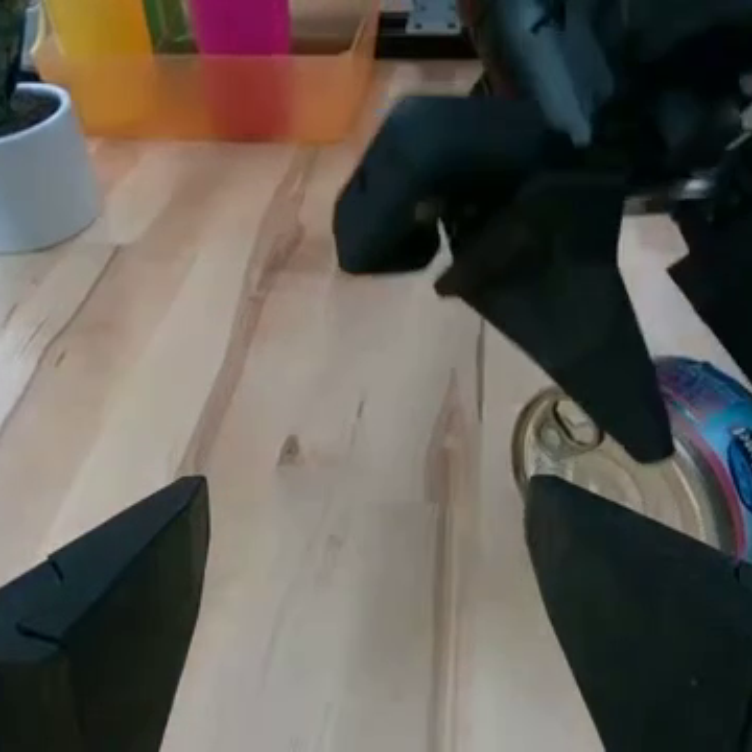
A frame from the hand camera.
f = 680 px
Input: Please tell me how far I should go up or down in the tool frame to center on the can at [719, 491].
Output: Down by 4.0 cm.
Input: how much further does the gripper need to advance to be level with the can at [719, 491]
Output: Approximately 7.5 cm.
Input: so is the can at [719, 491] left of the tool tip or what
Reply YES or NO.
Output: NO.
